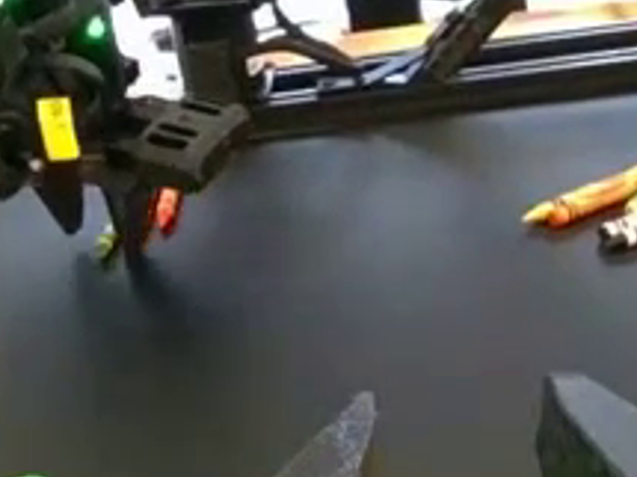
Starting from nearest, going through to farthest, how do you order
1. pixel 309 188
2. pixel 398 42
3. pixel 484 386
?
pixel 484 386
pixel 309 188
pixel 398 42

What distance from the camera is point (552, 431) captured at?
9.6 centimetres

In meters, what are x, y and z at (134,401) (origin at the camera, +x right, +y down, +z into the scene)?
(-0.079, 0.071, 0.418)

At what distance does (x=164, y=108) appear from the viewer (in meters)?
0.46

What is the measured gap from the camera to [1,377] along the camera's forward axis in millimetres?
449

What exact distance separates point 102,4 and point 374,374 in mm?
202

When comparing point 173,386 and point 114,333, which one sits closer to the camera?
point 173,386

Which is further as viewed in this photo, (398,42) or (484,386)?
(398,42)

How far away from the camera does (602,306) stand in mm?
426

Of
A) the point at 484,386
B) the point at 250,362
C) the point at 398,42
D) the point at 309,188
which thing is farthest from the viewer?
the point at 398,42

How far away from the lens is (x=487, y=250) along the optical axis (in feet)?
1.57

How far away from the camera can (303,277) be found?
18.99 inches

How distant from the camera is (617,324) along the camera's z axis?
41.2 centimetres

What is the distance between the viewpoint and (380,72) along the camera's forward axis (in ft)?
2.09

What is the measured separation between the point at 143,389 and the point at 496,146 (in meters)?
0.27

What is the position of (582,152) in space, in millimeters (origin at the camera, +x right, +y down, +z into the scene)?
(152, -49, 550)

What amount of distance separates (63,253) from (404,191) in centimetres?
19.4

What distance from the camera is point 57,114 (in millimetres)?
405

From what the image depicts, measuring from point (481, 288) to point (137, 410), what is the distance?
6.56 inches

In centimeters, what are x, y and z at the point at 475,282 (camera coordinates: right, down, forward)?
(7.5, 2.1, 45.4)

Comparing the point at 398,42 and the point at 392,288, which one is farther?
the point at 398,42

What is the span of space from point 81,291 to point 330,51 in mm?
247

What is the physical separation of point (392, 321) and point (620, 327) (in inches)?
3.97
